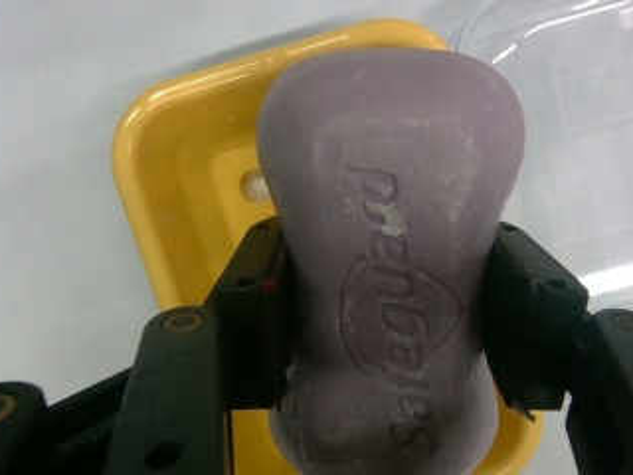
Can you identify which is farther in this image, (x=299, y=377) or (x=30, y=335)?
(x=30, y=335)

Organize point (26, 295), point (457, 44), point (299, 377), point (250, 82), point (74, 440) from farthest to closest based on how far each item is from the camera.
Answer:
point (26, 295) > point (457, 44) > point (250, 82) > point (299, 377) > point (74, 440)

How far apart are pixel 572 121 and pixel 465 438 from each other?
110 mm

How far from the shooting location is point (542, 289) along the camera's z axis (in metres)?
0.07

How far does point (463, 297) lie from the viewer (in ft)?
0.26

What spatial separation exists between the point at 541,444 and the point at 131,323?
15.7 cm

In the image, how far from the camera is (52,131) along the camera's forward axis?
147mm

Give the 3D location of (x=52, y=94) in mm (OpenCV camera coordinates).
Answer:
(-86, -47, 145)

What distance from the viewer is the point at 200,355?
63 millimetres

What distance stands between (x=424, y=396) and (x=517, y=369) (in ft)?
0.06

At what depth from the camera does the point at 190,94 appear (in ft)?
0.36

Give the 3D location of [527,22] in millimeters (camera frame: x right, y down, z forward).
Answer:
(67, -69, 132)

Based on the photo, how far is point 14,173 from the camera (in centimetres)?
14.9

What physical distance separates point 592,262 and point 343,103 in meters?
0.12

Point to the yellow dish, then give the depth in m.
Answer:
(161, 167), 0.121 m

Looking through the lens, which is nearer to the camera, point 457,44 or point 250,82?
point 250,82

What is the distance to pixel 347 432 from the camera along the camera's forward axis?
7.9 centimetres

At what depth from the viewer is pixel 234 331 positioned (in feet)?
0.24

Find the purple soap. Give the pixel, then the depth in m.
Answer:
(388, 260), 0.076 m
